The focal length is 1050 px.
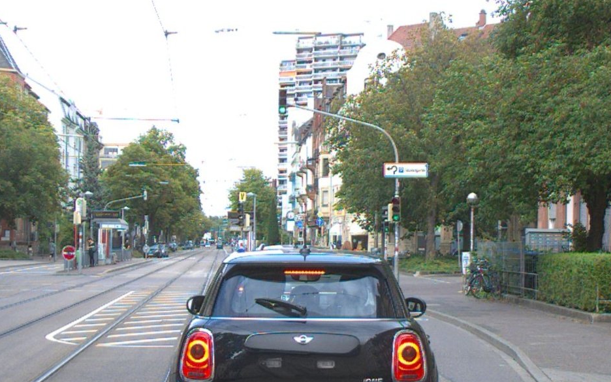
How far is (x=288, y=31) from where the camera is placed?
36.7m

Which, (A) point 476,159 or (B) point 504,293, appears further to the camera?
(B) point 504,293

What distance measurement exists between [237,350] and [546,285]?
18.0 metres

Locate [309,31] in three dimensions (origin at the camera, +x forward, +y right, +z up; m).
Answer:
(36.77, 0.11, 5.24)

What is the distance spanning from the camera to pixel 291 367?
244 inches

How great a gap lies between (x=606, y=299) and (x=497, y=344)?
3787mm

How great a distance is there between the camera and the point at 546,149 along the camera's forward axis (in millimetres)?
21081

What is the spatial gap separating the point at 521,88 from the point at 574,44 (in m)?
2.54

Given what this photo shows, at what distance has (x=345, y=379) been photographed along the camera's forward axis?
6.08m

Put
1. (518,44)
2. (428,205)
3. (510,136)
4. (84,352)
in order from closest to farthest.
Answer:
(84,352) → (510,136) → (518,44) → (428,205)

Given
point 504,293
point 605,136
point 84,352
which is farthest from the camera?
point 504,293

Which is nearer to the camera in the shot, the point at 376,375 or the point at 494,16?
the point at 376,375

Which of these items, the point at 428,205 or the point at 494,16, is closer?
the point at 494,16

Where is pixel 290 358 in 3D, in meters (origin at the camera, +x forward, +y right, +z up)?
(6.21, -0.09, -0.95)

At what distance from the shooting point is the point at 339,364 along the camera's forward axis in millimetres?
6161

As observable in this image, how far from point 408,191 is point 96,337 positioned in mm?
41336

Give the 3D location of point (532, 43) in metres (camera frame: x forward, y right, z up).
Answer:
(23.51, 5.02, 3.10)

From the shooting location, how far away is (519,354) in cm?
1443

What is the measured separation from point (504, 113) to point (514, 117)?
0.72 ft

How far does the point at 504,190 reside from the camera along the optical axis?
866 inches

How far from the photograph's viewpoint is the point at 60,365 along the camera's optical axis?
44.1 feet

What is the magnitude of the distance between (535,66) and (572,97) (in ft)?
4.66

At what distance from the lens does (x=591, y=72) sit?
21532 mm
